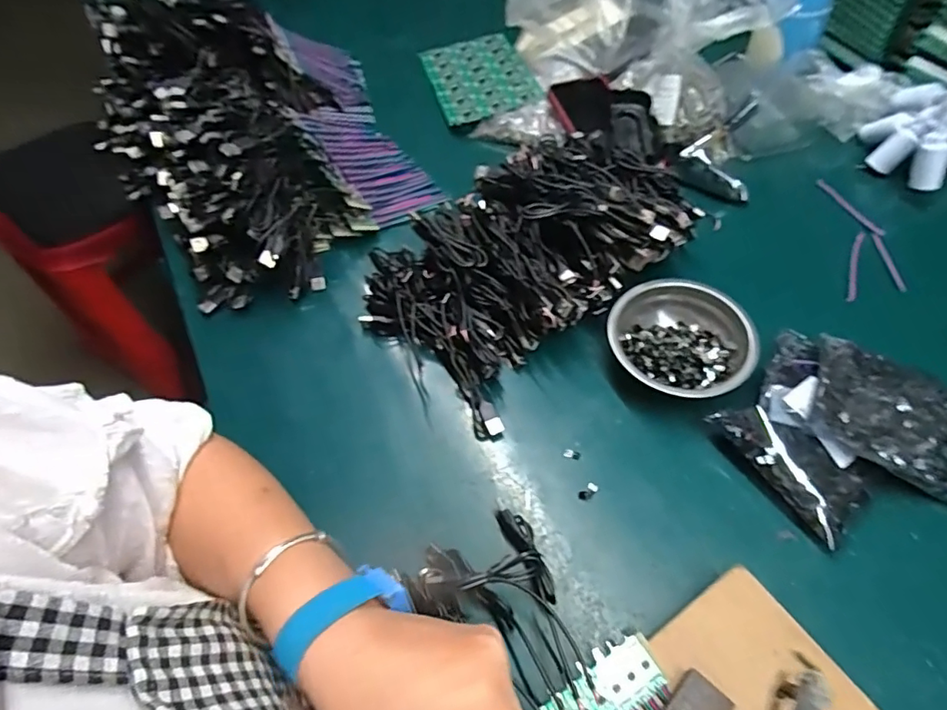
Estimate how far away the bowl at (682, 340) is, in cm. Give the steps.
Edges: (607, 339), (758, 339)
True span: about 14.1 cm
Apparent span = 758 - 607 = 151 px
Focal length: about 530 px
Depth = focal length * true span / apparent span = 530 * 14.1 / 151 = 49.5 cm
